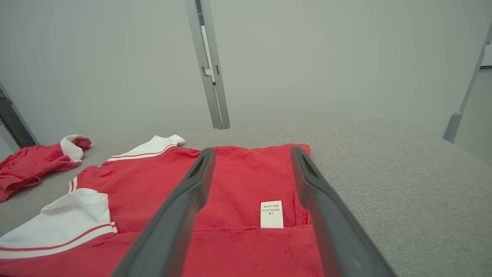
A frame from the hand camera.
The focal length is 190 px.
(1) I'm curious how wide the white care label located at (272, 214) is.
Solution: Roughly 1.0 inches.
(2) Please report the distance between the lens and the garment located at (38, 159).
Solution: Roughly 15.6 inches.
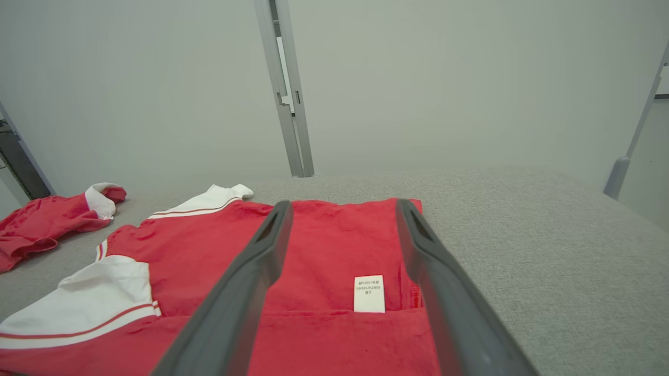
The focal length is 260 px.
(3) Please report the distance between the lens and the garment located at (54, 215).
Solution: Roughly 15.8 inches.
